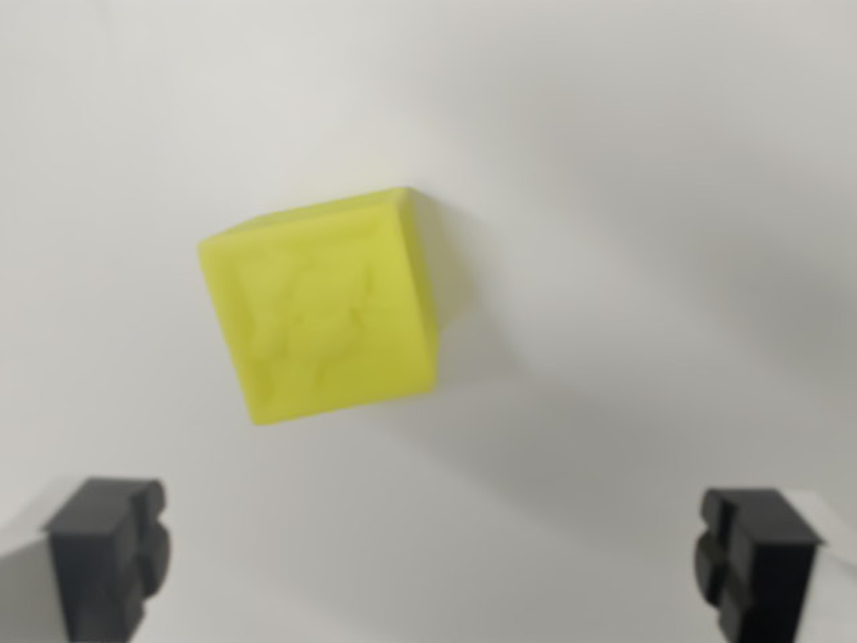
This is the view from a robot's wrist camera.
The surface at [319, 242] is 5.1 cm above the table.
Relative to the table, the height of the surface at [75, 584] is 15.6 cm.
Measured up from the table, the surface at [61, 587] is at 15.6 cm.
